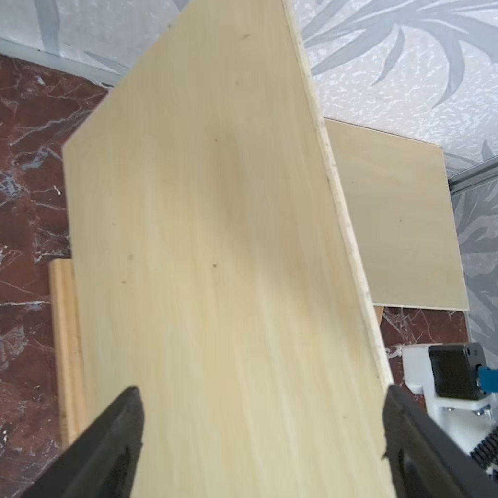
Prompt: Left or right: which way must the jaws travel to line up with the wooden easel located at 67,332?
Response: left

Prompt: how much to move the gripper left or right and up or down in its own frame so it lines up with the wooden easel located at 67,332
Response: 20.0 cm left, 15.8 cm down

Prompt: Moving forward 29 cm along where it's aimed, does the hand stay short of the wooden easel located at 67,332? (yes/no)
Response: no

